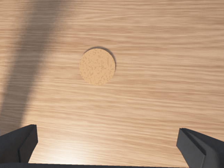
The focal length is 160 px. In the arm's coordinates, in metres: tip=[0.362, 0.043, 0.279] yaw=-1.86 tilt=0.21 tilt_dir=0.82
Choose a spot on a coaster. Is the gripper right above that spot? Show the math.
Coaster: at (97, 67)
Spot straight below the gripper: (120, 79)
Error right in the image: about -0.056 m
Error up in the image: about 0.027 m
Image right, in the arm's axes = (cos(yaw), sin(yaw)) = (cos(-1.86), sin(-1.86)) = (-0.285, -0.958)
Image up, in the arm's axes = (-sin(yaw), cos(yaw)) = (0.958, -0.285)
Move = error right * image right + error up * image up = -0.056 * (-0.285, -0.958) + 0.027 * (0.958, -0.285) = (0.042, 0.046) m
Target = tip + move = (0.362, 0.043) + (0.042, 0.046) = (0.404, 0.089) m
Length of the move = sqrt(0.042^2 + 0.046^2) = 0.062 m
Lined up (within 0.02 m)? 0.062 >= 0.02, so no
